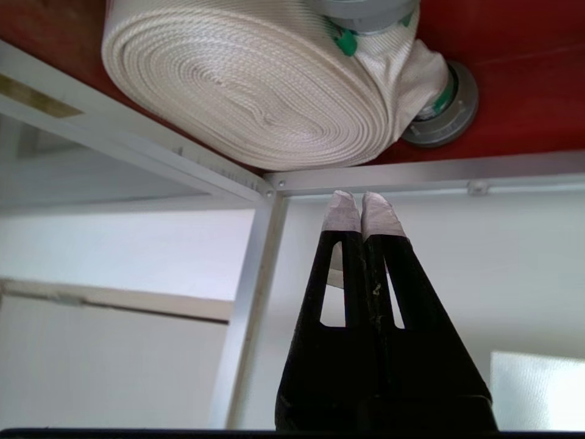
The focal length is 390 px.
1. If you stretched a string from the spot at pixel (94, 319) straight to the rolled hose at (250, 86), how long would it be?
1. 70.7cm
2. 21.9cm
3. 39.3cm
1
2. If you stretched a string from the upright aluminium bar at (250, 292) straight to the spot at pixel (192, 120), how long would it be?
1. 13.8cm
2. 8.7cm
3. 21.8cm
4. 5.5cm
3
3. If you stretched a string from the spot at pixel (56, 381) straight to the spot at pixel (18, 419), how long would it be?
1. 3.9cm
2. 9.8cm
3. 15.6cm
4. 6.2cm
3
4. If you stretched a string from the spot at pixel (581, 338) straight to the spot at pixel (99, 322), how long would it be?
1. 40.1cm
2. 19.7cm
3. 81.9cm
3
5. whats closer to the camera the rolled hose at (250, 86) or the upright aluminium bar at (250, 292)
1. the rolled hose
2. the upright aluminium bar
1
6. Which sits further from the lens, the spot at pixel (94, 319) or the spot at pixel (192, 120)?
1. the spot at pixel (94, 319)
2. the spot at pixel (192, 120)
1
